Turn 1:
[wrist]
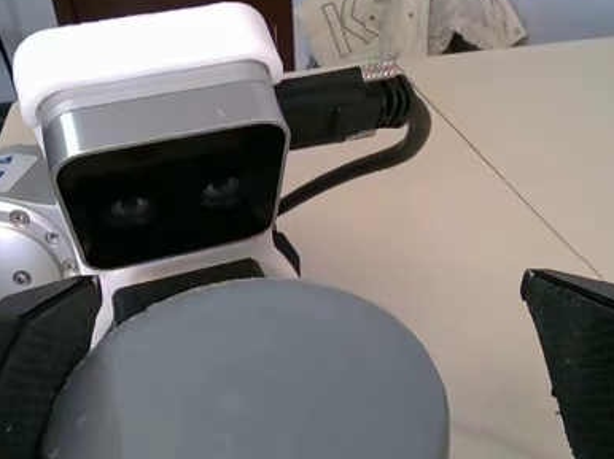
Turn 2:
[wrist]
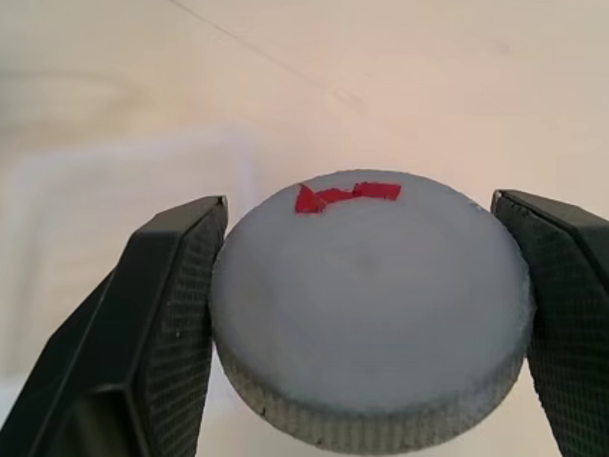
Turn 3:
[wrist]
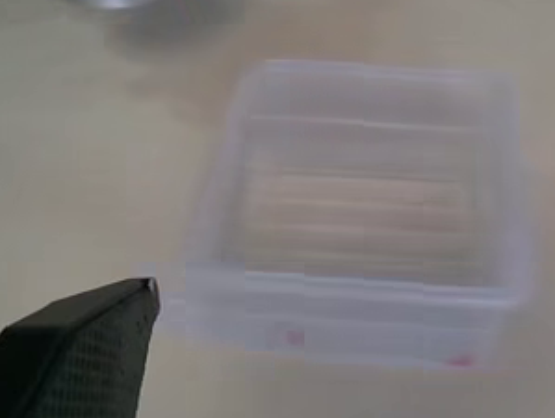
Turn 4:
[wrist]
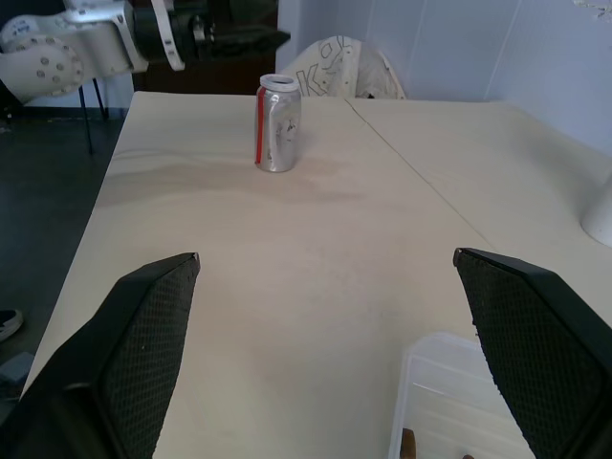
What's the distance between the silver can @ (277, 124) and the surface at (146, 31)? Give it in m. 0.159m
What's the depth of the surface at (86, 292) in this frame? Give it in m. 0.288m
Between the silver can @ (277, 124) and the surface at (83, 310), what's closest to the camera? The surface at (83, 310)
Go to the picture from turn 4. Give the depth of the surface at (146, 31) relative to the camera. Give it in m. 0.319m
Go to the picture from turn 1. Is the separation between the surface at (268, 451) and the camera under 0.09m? Yes
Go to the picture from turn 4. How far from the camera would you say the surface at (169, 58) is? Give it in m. 0.332m
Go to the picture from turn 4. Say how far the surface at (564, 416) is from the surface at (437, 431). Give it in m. 0.183m
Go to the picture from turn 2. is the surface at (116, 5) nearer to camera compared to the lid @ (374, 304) No
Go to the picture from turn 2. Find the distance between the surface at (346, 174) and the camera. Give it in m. 0.100m
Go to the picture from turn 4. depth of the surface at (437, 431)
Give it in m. 0.219m
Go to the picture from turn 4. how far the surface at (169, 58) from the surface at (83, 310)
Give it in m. 0.223m
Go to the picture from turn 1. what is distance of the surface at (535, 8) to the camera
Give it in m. 1.074m
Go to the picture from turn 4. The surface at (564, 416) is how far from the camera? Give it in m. 0.062m
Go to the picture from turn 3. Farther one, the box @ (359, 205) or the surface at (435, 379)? The box @ (359, 205)
